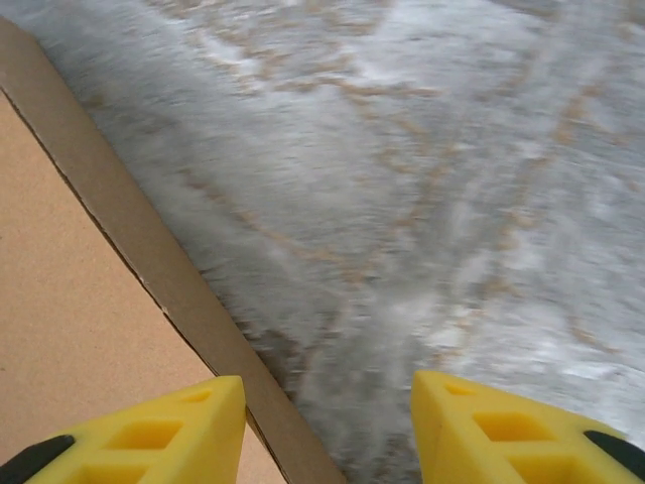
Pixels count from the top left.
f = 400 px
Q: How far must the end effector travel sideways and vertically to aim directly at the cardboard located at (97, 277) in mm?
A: Left by 81 millimetres, then up by 2 millimetres
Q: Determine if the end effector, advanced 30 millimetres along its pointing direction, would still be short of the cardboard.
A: Yes
